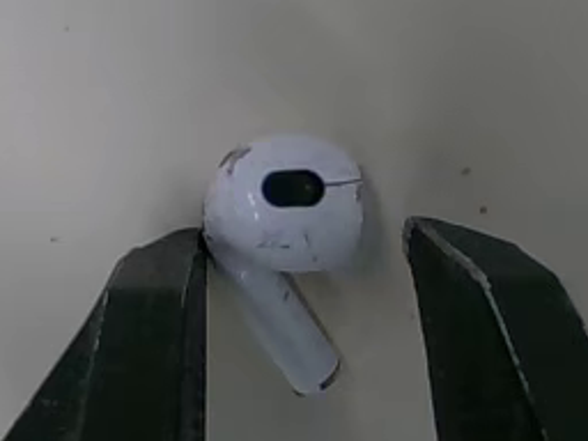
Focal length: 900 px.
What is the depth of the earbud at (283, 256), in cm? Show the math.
Physical span ≈ 2.7 cm
Edges: (283, 136), (283, 373)
Span in the image = 373 − 136 = 237 px
Distance = focal length × physical span ÷ span in the image = 900 × 2.7 ÷ 237 = 10.3 cm
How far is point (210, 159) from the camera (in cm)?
10.0
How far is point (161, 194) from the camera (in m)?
0.10
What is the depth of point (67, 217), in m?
0.10
